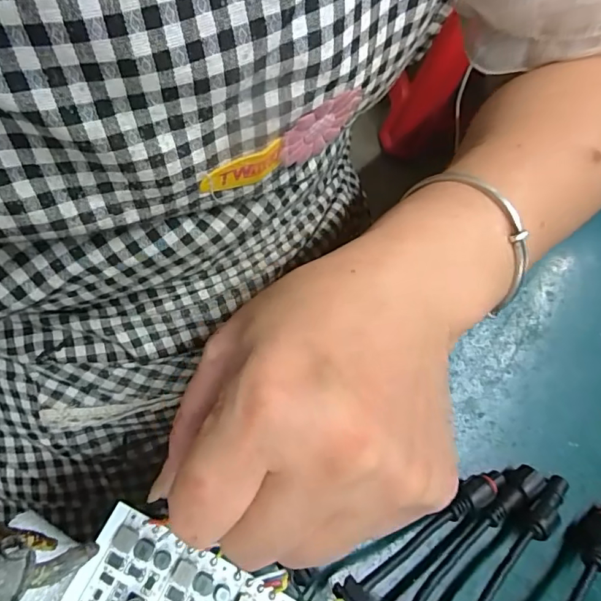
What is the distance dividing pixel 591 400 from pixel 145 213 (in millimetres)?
242

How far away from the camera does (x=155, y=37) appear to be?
0.396 feet

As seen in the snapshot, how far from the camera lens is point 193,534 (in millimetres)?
123

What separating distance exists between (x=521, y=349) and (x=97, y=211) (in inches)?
8.84

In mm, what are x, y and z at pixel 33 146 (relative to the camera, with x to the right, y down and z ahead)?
(-83, -47, 134)

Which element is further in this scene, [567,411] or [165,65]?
[567,411]

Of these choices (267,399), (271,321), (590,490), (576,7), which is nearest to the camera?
(267,399)

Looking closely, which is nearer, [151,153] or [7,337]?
[151,153]

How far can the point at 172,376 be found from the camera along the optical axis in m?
0.241

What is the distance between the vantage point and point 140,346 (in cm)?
23.1

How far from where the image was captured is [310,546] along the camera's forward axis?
0.130 meters

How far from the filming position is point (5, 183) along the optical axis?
0.136 metres

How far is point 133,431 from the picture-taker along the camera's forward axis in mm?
260

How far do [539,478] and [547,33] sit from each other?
202 millimetres

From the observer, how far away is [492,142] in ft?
0.696

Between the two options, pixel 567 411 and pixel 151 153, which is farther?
pixel 567 411

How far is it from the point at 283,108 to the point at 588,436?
0.216 metres

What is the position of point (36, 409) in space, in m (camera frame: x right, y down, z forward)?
(-0.143, 0.059, 0.236)

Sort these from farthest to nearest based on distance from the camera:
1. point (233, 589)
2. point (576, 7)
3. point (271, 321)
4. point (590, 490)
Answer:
point (590, 490) > point (576, 7) > point (233, 589) > point (271, 321)

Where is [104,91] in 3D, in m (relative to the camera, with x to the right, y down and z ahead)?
(-0.057, -0.060, 0.126)

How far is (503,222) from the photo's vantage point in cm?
18.0

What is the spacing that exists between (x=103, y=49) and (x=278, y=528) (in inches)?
5.40

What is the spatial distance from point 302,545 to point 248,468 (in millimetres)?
31
